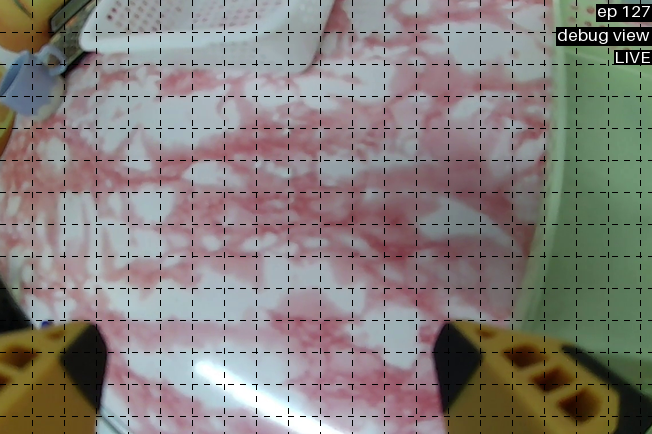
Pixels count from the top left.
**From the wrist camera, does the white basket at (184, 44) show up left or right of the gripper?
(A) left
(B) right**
(A) left

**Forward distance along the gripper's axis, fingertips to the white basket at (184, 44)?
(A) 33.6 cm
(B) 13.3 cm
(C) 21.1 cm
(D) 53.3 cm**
(C) 21.1 cm

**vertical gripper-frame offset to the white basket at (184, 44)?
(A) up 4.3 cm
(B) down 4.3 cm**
(A) up 4.3 cm

